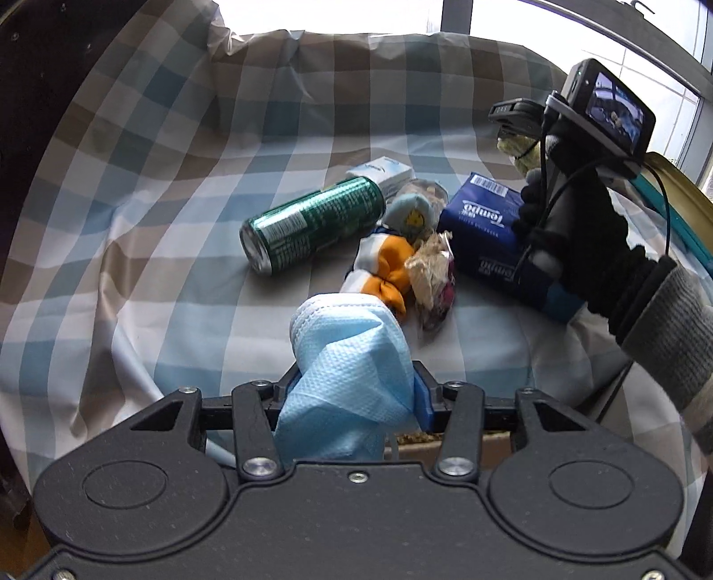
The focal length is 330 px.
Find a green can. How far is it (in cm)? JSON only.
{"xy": [312, 221], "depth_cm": 28.7}
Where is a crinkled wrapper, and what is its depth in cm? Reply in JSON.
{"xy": [430, 268], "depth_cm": 23.2}
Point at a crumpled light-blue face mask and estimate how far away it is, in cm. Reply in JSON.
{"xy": [352, 357], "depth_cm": 10.8}
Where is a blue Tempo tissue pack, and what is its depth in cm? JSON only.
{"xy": [495, 237], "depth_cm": 26.8}
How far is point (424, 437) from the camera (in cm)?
19.5
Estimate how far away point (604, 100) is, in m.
0.15
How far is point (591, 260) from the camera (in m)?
0.20
